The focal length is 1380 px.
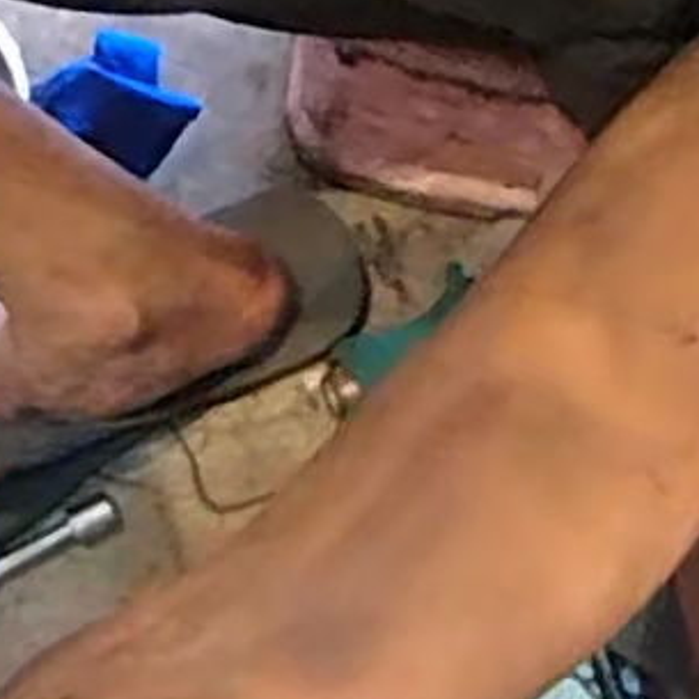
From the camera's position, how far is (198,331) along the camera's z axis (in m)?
0.594

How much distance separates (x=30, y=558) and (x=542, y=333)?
1.505 feet

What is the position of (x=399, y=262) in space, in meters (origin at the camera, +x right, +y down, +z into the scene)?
(0.025, -0.043, 0.670)

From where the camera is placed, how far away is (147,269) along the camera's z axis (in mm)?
561

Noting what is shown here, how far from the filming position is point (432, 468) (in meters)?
0.224

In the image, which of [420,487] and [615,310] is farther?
[615,310]

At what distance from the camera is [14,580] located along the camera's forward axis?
665 mm

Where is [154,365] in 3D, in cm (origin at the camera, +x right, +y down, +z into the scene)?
(-8.3, 0.6, 59.6)

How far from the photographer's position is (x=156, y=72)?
0.682 metres

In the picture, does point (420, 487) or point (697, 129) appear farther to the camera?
point (697, 129)

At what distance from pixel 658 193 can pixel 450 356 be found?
2.20 inches

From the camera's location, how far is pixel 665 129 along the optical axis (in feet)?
0.910

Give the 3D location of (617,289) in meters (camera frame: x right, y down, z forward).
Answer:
(0.049, -0.011, 0.249)

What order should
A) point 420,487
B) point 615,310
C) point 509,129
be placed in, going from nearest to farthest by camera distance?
point 420,487 → point 615,310 → point 509,129

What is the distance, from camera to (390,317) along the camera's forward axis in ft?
2.170

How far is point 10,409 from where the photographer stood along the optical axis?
23.57 inches

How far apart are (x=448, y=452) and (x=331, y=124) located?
0.419 m

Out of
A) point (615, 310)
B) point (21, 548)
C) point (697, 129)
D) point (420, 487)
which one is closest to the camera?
point (420, 487)

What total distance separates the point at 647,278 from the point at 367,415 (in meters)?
0.058

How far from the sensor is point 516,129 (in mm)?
567

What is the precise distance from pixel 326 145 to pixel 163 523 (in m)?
0.195

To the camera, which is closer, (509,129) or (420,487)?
(420,487)

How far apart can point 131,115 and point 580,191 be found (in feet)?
1.405
